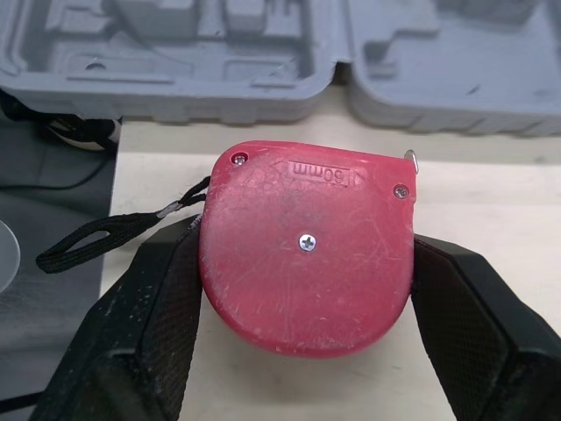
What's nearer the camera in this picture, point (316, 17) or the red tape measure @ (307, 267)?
the red tape measure @ (307, 267)

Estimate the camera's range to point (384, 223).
roughly 3.6 inches

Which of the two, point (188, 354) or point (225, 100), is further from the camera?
point (225, 100)

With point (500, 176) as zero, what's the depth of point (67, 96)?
roughly -1.1 inches

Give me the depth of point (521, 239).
roughly 5.3 inches

